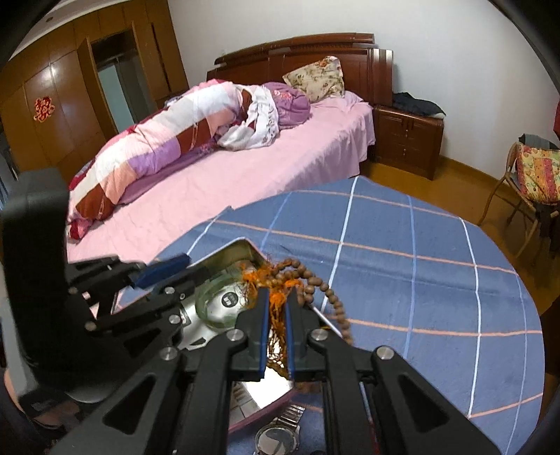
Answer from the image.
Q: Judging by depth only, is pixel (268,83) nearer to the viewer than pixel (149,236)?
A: No.
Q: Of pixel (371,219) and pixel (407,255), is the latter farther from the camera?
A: No.
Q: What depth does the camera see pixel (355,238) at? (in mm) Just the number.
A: 246
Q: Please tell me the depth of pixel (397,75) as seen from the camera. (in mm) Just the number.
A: 1129
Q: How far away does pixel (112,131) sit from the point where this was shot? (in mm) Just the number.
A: 1680
